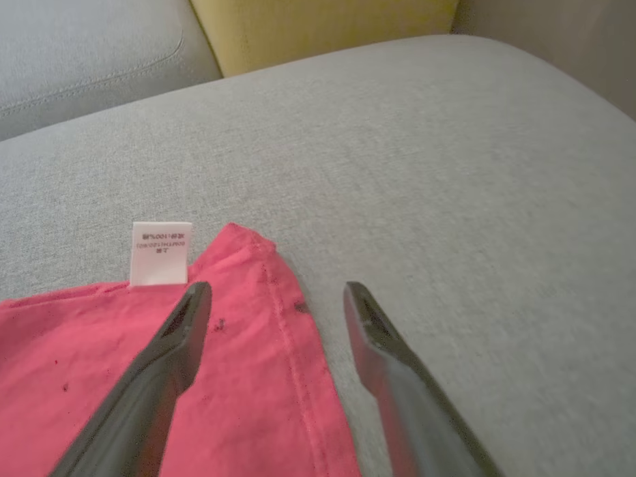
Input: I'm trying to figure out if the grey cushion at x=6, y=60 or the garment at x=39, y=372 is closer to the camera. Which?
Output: garment
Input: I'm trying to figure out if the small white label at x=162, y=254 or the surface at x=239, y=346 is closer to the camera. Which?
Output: surface at x=239, y=346
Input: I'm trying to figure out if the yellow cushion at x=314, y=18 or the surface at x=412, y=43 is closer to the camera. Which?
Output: surface at x=412, y=43
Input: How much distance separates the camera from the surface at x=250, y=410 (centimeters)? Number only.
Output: 12.7
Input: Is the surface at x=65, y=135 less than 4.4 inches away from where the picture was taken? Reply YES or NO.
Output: NO
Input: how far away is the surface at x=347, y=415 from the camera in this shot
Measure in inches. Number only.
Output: 5.4
